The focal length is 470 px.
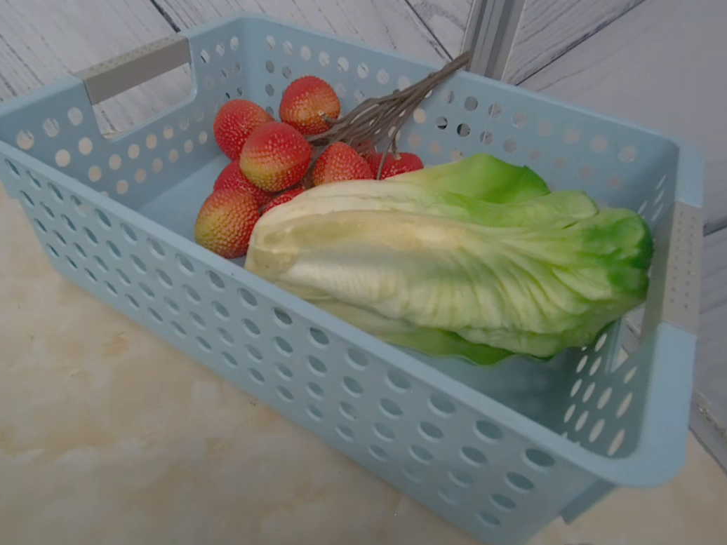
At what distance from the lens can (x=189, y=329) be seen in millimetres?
194

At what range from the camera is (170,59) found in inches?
10.54

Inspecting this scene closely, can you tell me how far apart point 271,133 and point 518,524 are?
0.20 meters

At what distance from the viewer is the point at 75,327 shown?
0.722ft

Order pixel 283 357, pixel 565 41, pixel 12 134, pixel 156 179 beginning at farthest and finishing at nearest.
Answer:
pixel 565 41 → pixel 156 179 → pixel 12 134 → pixel 283 357

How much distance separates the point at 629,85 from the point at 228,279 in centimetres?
29.2

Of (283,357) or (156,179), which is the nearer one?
(283,357)

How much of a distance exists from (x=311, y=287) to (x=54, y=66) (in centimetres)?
27.4

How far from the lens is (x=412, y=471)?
0.567 ft

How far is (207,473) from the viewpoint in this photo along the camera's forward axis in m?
0.18

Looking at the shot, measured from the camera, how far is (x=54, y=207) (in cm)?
19.1

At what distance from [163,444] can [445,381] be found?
125 millimetres

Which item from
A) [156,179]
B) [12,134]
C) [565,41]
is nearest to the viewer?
[12,134]

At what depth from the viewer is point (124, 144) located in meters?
0.25

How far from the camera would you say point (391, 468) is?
0.584 ft

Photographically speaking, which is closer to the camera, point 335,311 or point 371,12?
point 335,311

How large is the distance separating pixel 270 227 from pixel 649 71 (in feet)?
0.85

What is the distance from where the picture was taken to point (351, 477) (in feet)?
0.62

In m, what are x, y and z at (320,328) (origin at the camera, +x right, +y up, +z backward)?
(-0.014, -0.016, -0.143)

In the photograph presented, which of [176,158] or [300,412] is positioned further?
[176,158]

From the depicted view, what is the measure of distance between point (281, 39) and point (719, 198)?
0.901 feet

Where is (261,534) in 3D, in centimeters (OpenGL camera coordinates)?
(-3.9, -9.2, -17.1)

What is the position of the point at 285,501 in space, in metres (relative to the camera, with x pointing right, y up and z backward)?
(-0.032, -0.085, -0.180)
